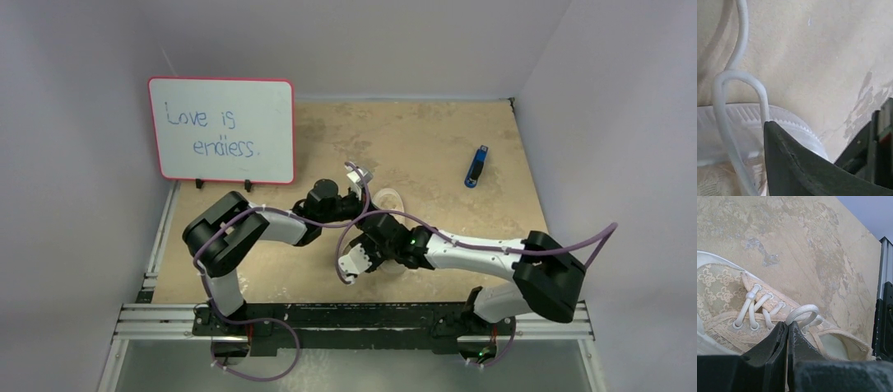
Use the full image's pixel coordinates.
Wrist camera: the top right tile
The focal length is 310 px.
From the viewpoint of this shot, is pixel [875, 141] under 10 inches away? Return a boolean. True
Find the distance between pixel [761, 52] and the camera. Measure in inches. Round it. That's 8 inches.
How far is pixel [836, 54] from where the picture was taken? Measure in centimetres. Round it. Roughly 27 centimetres from the viewpoint.
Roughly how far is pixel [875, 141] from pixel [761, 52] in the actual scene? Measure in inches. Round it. It comes to 4 inches.
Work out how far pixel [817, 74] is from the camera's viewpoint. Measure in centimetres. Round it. About 27 centimetres.
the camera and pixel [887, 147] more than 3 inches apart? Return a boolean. True
